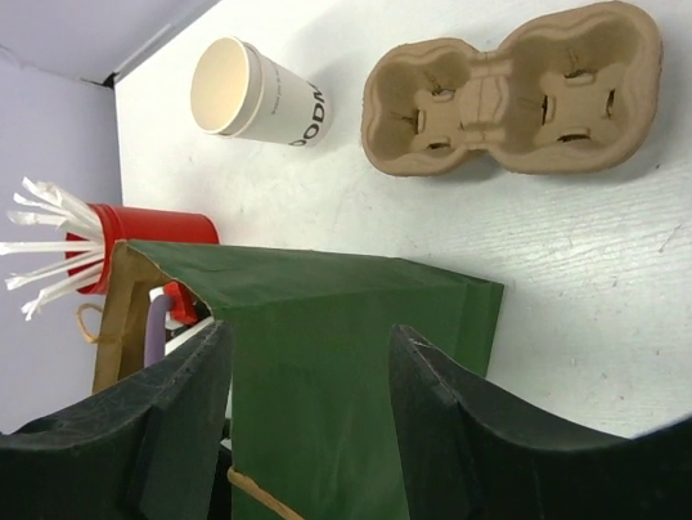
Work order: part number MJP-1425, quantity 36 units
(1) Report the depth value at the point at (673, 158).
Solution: About 13.6 inches.
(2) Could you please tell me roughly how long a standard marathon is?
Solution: About 42.2 kilometers
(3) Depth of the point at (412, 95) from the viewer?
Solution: About 17.6 inches.
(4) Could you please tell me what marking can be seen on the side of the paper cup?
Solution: The cup has dark printed lettering on its side.
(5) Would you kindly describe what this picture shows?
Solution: A dark two-fingered gripper is over a green paper bag on a white surface, with a paper cup, a molded cardboard drink carrier and a red cup of wrapped straws nearby.
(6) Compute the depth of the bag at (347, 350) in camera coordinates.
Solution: About 9.9 inches.
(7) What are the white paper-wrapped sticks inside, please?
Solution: They are in a red cup.
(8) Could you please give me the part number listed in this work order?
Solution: MJP-1425
